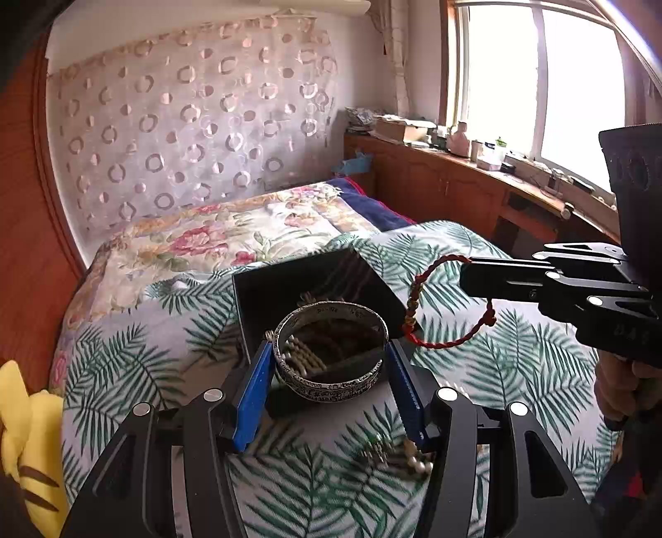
Q: Between pixel (312, 462) and pixel (377, 222), what's the distance? [inches] Number only.
A: 40.1
Q: is pixel (425, 383) more distant from the lens than pixel (367, 192)
Return a boolean.
A: false
Q: Where along the depth axis is pixel (210, 350), counting from the camera? [inches] Number only.
A: 9.0
Q: From this vantage point, how far off is pixel (377, 222)? [inches] Number only.
A: 42.1
Q: Say the depth of pixel (312, 462). [inches] Number only.
A: 6.0
